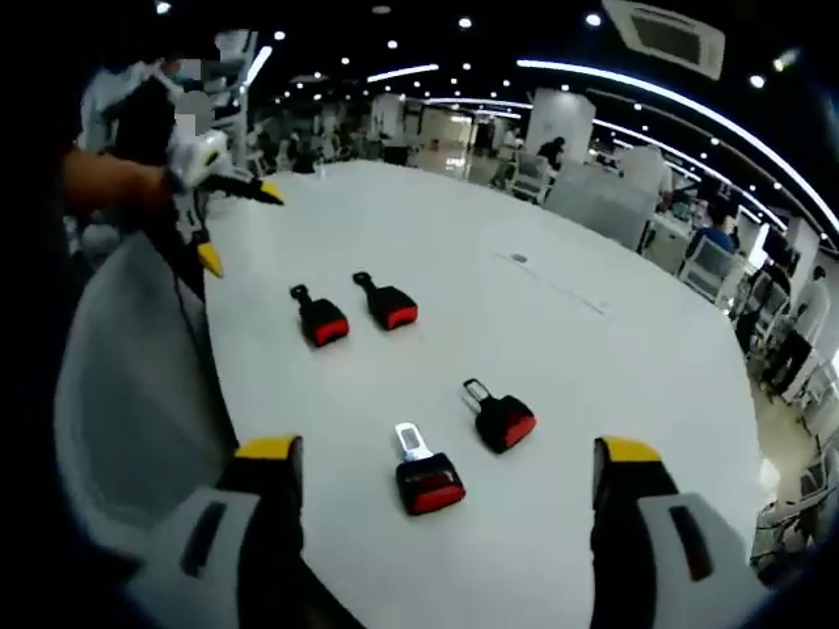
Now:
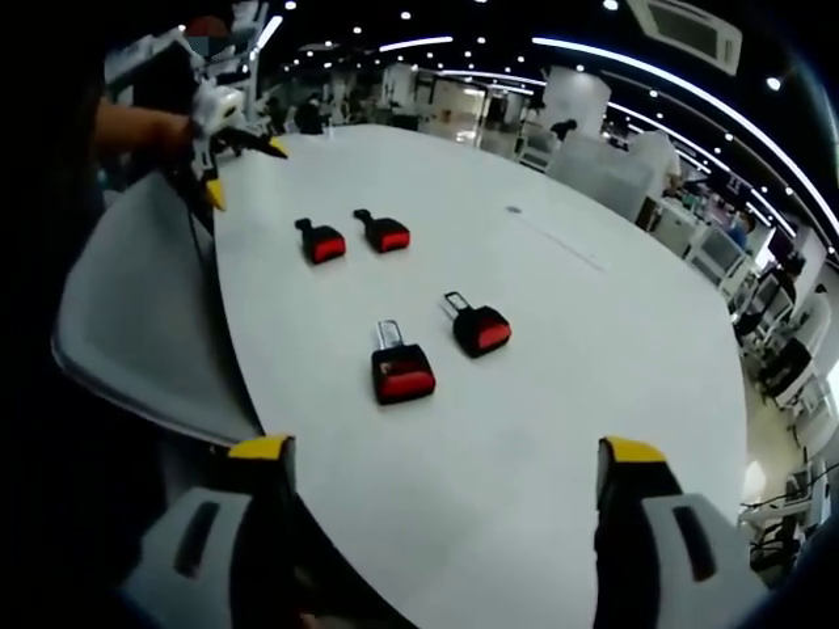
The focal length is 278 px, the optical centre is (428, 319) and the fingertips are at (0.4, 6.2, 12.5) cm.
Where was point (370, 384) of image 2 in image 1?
[397, 495]
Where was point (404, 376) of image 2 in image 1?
[434, 491]
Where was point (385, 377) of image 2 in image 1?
[414, 492]
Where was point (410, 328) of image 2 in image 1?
[431, 429]
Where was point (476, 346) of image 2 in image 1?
[503, 444]
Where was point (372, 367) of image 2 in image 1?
[398, 479]
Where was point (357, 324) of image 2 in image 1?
[373, 424]
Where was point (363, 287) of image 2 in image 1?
[373, 375]
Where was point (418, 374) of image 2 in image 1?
[448, 487]
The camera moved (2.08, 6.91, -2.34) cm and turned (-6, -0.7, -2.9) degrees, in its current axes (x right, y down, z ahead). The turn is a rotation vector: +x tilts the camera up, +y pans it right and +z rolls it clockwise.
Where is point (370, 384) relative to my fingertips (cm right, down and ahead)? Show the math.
Same point in image 1: (397, 495)
Lens distortion: too large to triangulate
Depth by eye ≈ 24.5 cm
Right of the camera ≈ -5.3 cm
Down from the camera ≈ 5.9 cm
From the fingertips = (right, down, depth) − fingertips = (-5.3, 5.9, 24.5) − (0.4, 6.2, 12.5) = (-5.7, -0.3, 12.0) cm
Between the fingers? no
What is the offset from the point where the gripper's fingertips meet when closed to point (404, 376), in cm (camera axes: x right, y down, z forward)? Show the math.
Same point in image 1: (434, 491)
Lens distortion: too large to triangulate
Depth by eye ≈ 22.8 cm
Right of the camera = (x − centre x) × depth ÷ focal length = (404 − 428) × 22.8 ÷ 278 = -2.0 cm
Down from the camera = (y − centre y) × depth ÷ focal length = (376 − 319) × 22.8 ÷ 278 = 4.7 cm
From the fingertips = (right, down, depth) − fingertips = (-2.0, 4.7, 22.8) − (0.4, 6.2, 12.5) = (-2.4, -1.5, 10.3) cm
Between the fingers? no
